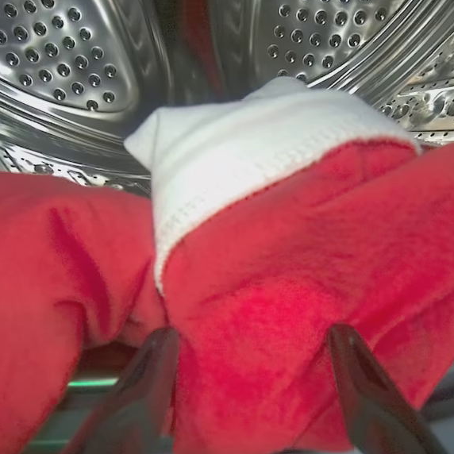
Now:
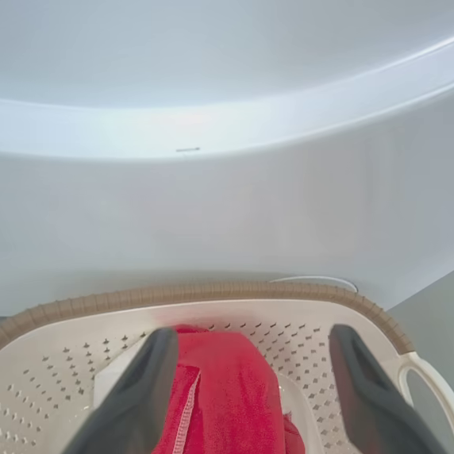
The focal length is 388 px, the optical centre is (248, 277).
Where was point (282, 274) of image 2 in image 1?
out of view
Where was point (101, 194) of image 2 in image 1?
out of view
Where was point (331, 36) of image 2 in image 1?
out of view
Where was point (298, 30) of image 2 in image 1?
out of view
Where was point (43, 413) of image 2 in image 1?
out of view
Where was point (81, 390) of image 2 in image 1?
out of view
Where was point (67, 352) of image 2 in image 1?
out of view
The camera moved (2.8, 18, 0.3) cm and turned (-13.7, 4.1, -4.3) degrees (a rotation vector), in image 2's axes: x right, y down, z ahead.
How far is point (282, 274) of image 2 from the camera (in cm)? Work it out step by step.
Match in image 1: out of view, so can't triangulate
Estimated depth ≈ 29.8 cm
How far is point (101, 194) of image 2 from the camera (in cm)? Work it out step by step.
Match in image 1: out of view, so can't triangulate
Estimated depth ≈ 19.4 cm
